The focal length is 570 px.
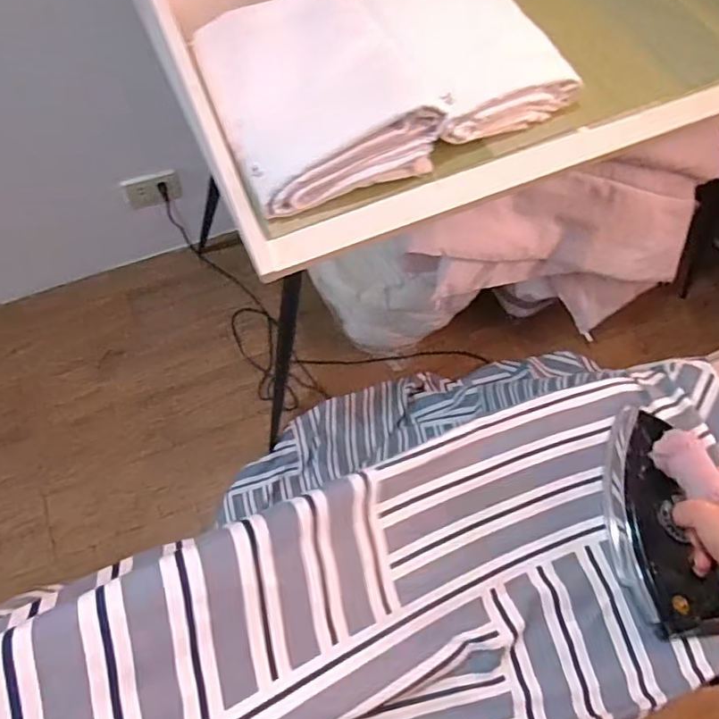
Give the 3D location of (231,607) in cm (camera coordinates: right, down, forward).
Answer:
(-9.8, 19.1, 44.0)

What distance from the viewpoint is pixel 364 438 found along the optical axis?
51.67 inches

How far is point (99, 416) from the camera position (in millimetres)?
1304

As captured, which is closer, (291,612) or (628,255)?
(291,612)

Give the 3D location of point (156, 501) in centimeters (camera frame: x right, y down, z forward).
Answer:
(-44.4, 31.0, 124.5)

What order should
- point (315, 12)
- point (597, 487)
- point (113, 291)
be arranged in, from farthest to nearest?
point (113, 291) > point (315, 12) > point (597, 487)

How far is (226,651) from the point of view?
43.1cm

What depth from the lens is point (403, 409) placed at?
1.325 m

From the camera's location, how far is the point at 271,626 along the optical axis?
0.455m

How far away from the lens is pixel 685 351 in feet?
4.857

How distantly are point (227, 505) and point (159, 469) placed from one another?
189 millimetres

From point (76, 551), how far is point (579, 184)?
1202 millimetres

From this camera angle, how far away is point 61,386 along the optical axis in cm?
132.9

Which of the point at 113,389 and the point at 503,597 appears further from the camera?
the point at 113,389

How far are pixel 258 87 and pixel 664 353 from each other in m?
1.255

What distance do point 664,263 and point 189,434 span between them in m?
1.111

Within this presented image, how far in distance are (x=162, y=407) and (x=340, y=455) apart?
436 millimetres

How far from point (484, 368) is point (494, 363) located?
28mm

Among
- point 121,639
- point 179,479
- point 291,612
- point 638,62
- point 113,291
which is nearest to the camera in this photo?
point 121,639

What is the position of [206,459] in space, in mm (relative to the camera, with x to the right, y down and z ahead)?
(-346, 226, 1284)

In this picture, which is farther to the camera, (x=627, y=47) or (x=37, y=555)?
(x=37, y=555)

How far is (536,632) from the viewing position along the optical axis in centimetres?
54.8

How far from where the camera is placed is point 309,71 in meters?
0.685
